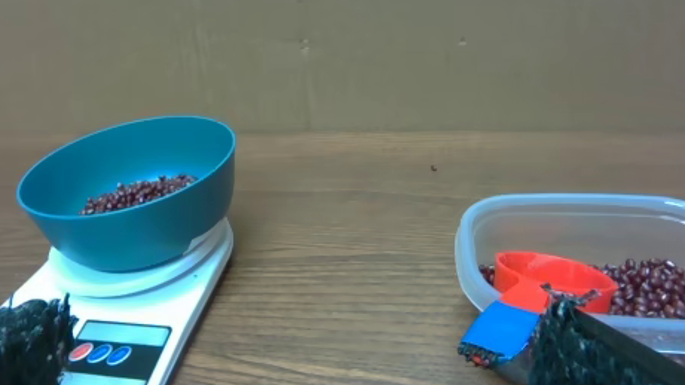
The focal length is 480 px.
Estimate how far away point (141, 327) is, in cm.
32.5
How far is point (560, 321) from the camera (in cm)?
9.0
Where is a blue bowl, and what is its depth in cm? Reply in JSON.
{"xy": [127, 240], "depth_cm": 32.3}
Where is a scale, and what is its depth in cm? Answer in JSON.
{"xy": [137, 308], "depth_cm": 34.0}
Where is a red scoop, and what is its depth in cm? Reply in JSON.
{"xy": [546, 265], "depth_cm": 29.5}
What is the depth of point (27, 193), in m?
0.358
